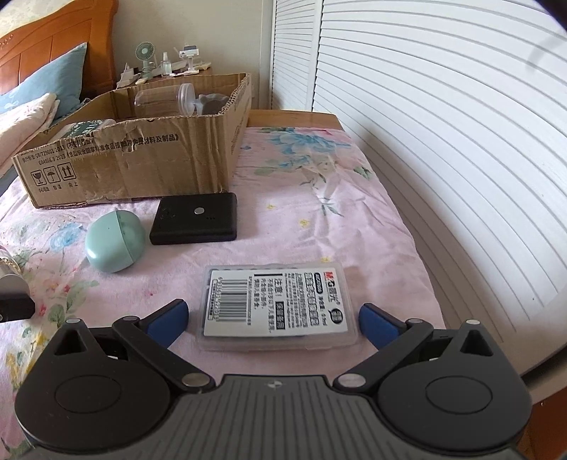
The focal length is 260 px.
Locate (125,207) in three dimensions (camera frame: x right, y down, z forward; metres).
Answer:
(-0.140, -0.034, 0.219)

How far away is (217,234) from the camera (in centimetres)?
18.8

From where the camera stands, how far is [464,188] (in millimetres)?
263

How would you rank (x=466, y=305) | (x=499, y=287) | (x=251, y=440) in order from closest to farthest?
(x=251, y=440)
(x=499, y=287)
(x=466, y=305)

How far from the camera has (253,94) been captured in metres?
1.350

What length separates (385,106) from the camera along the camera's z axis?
387 millimetres

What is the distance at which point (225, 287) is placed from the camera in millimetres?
158

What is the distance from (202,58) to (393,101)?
1.227 metres

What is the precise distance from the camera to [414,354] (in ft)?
0.224

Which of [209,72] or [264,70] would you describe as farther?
[264,70]

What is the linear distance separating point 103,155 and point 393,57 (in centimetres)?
43.4

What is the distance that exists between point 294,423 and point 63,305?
0.186 m

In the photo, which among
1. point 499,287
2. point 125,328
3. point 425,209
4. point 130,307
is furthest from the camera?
point 425,209

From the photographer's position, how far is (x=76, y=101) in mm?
794

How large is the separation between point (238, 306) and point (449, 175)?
0.312 metres

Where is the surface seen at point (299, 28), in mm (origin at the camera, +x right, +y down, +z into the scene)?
(88, -775, 717)

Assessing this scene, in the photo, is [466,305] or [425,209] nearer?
[466,305]

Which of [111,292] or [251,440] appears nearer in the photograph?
[251,440]

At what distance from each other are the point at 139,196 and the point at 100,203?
0.051 m

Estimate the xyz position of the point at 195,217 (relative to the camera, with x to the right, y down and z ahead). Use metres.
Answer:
(-0.061, -0.020, 0.197)

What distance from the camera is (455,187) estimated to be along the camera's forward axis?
0.279m

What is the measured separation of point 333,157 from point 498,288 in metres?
0.252

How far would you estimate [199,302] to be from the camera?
0.508 ft
